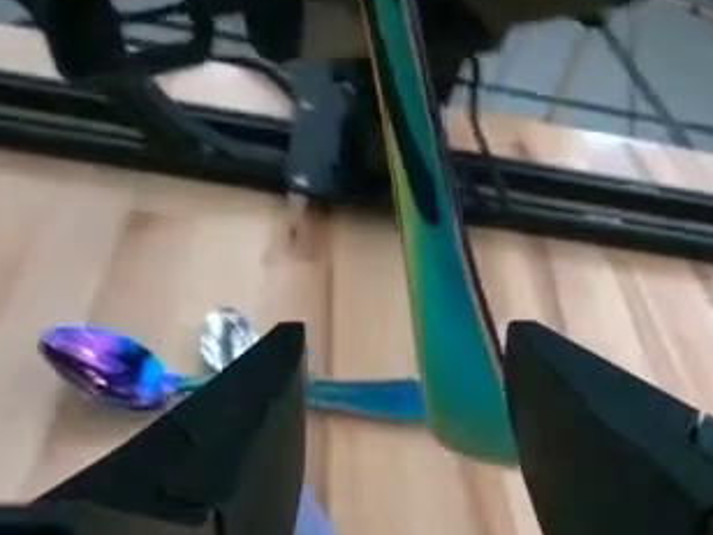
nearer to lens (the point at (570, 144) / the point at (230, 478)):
The point at (230, 478).
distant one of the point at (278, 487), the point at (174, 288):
The point at (174, 288).
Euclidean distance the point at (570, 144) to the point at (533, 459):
24.6 inches.
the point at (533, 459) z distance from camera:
3.8 inches.
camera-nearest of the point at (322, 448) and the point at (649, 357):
The point at (322, 448).
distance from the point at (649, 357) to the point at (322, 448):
9.1 inches.
